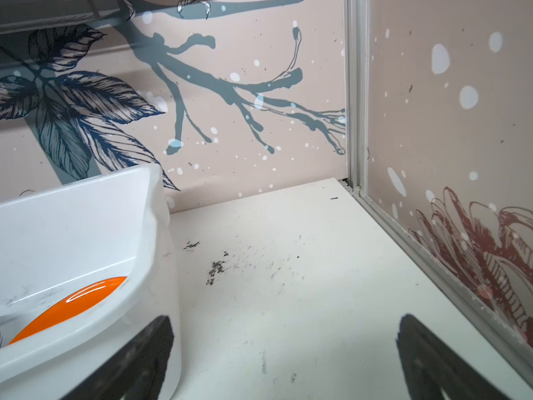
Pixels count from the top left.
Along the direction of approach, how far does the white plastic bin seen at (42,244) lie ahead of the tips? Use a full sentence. The forward offset of the white plastic bin seen at (42,244) from the gripper's fingertips along the approach axis is 8.6 in.
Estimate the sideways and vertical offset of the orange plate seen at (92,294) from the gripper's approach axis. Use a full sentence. The sideways and vertical offset from the gripper's axis to the orange plate seen at (92,294) is 9.7 in to the left and 6.0 in down.
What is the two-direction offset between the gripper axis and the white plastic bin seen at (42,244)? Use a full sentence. The sideways and vertical offset from the gripper's axis to the white plastic bin seen at (42,244) is 14.3 in to the left and 5.1 in down.
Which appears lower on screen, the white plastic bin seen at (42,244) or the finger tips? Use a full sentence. The finger tips are lower in the picture.
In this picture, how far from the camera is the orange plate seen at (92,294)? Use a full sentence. The photo places the orange plate seen at (92,294) at a depth of 11.7 in.
